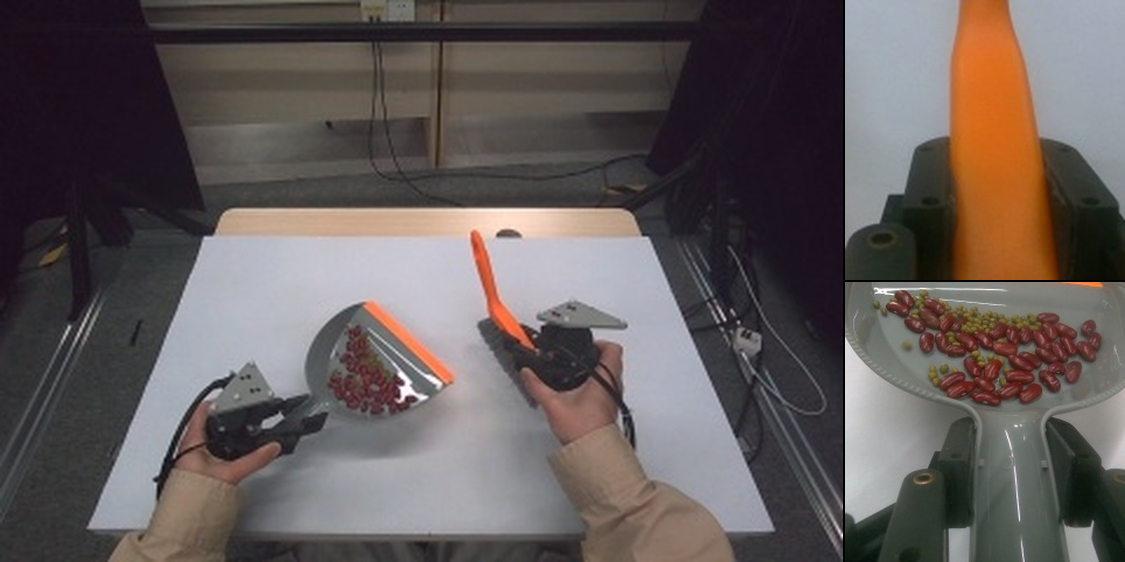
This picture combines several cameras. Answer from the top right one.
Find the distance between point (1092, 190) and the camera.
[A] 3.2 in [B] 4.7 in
A
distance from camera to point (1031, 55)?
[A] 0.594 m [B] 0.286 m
B
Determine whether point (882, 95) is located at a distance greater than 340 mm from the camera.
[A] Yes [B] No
B
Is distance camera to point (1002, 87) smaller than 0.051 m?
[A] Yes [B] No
B
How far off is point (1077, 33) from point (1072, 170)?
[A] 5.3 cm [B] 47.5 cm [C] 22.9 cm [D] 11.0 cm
C
